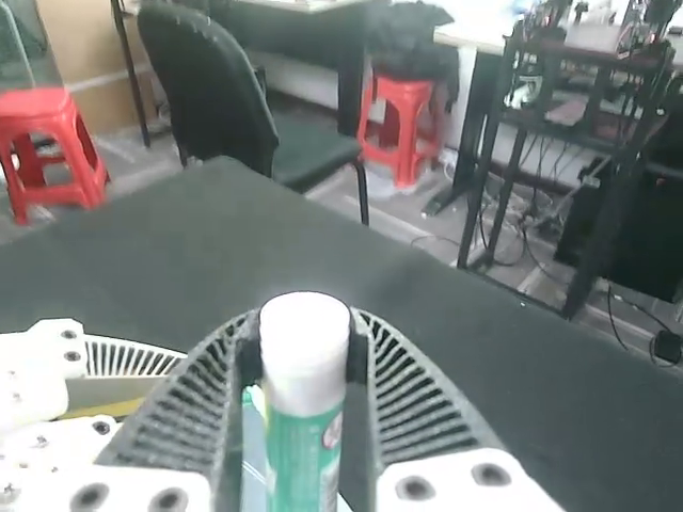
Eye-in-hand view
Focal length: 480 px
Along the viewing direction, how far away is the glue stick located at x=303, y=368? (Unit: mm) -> 112 mm.
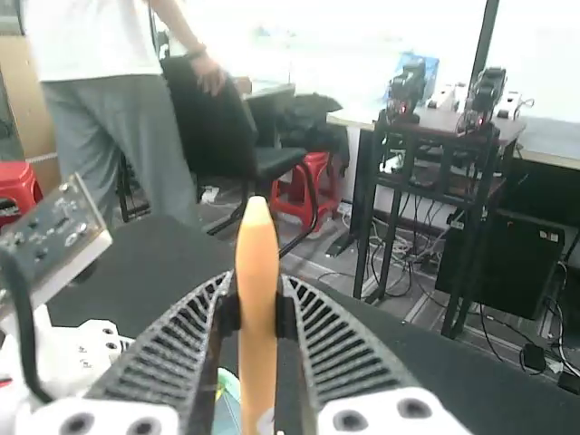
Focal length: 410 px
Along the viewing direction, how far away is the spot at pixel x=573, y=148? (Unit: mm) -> 1243 mm.
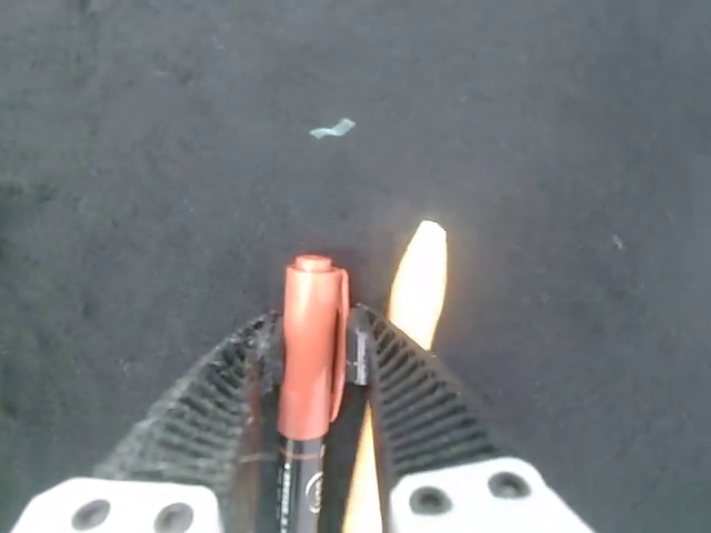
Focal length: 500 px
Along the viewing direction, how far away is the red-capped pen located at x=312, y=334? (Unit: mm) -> 115 mm.
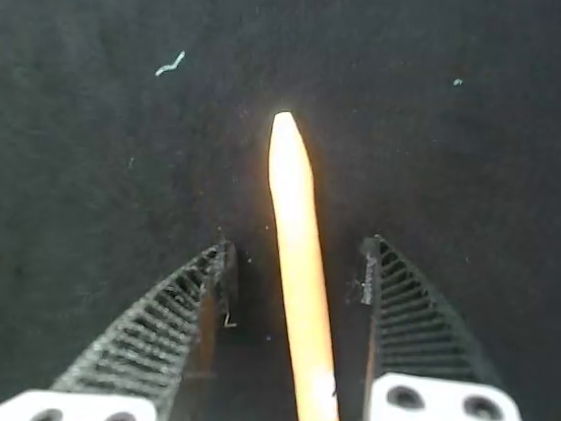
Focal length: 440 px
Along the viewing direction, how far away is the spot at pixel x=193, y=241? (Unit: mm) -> 125 mm.
